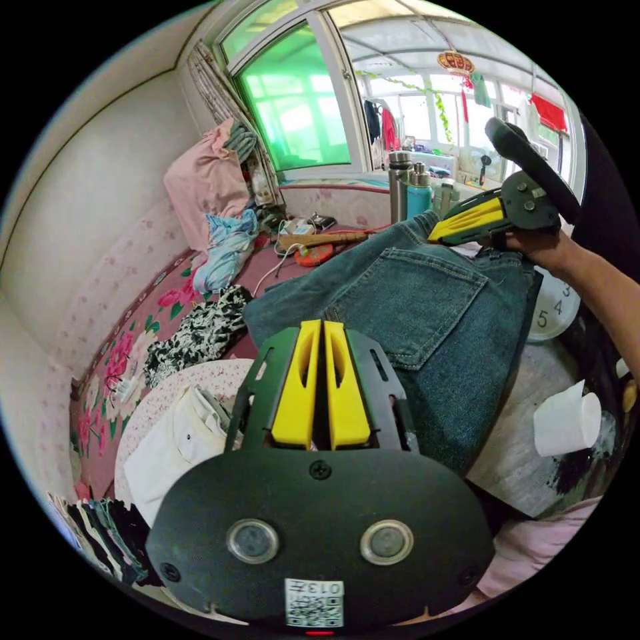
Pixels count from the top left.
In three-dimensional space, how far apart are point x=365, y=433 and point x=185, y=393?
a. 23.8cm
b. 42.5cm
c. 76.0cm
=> b. 42.5cm
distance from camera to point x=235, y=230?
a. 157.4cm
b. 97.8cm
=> b. 97.8cm
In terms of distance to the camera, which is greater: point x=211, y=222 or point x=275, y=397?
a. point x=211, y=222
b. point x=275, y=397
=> a. point x=211, y=222
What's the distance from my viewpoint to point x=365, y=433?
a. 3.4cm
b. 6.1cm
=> b. 6.1cm
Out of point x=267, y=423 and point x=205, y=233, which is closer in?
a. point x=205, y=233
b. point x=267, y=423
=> b. point x=267, y=423
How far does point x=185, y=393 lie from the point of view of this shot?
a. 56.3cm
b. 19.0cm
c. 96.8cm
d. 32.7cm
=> d. 32.7cm
